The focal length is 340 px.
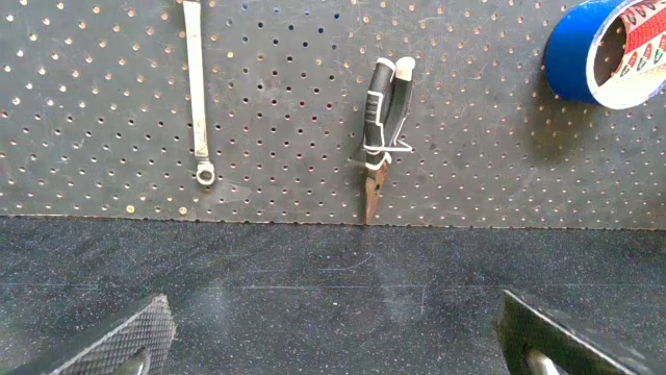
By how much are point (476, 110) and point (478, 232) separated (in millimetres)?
142

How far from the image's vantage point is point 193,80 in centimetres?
29.3

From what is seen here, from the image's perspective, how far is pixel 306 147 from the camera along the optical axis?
0.334m

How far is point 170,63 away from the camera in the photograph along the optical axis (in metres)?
0.289

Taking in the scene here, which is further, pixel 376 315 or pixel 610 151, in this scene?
pixel 610 151

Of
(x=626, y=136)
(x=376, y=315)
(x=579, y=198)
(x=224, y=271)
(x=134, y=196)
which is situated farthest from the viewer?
(x=579, y=198)

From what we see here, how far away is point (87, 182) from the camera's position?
0.327 metres

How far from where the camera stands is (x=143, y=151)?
319 mm

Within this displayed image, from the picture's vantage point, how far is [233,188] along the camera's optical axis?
0.345 m

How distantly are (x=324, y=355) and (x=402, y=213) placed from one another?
0.187 metres

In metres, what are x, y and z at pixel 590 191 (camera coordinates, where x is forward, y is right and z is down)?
(0.391, 0.309, 0.003)

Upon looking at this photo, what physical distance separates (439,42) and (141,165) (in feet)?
0.992

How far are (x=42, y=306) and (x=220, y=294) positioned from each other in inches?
5.09

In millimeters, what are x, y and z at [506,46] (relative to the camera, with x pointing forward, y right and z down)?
(310, 166, -131)

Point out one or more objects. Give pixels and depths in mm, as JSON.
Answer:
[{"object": "black pegboard", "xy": [292, 125], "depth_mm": 323}, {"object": "dark worktop", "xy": [333, 275], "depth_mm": 310}, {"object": "silver wrench", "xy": [195, 83], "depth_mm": 295}]

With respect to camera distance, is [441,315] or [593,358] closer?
[593,358]

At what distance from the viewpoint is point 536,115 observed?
0.343 meters

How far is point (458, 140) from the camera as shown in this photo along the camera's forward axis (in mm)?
347
